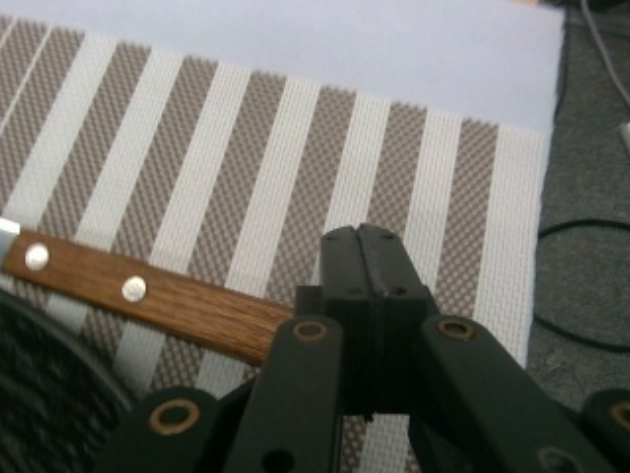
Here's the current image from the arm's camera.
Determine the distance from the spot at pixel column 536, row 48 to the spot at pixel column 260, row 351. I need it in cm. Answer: ~13.2 cm.
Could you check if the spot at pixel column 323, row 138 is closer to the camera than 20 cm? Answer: Yes.
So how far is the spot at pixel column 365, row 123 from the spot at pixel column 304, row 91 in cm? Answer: ~2.2 cm.
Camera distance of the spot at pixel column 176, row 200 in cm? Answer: ~12.3 cm.
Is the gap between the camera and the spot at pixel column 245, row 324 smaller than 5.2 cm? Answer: No.
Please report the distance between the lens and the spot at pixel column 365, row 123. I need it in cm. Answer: ~13.2 cm.
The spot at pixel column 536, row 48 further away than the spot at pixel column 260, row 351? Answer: Yes.
